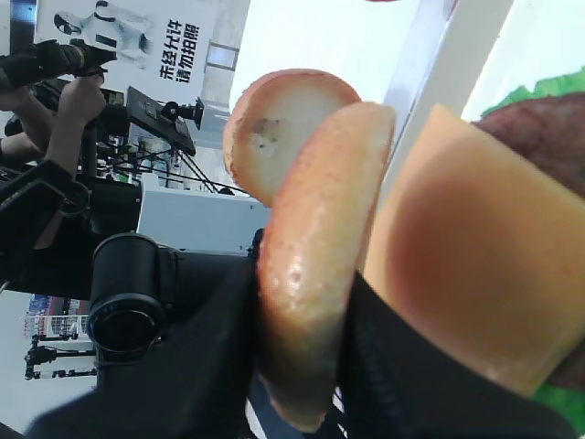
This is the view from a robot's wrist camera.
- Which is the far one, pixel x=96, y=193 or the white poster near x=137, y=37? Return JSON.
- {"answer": "white poster near x=137, y=37"}
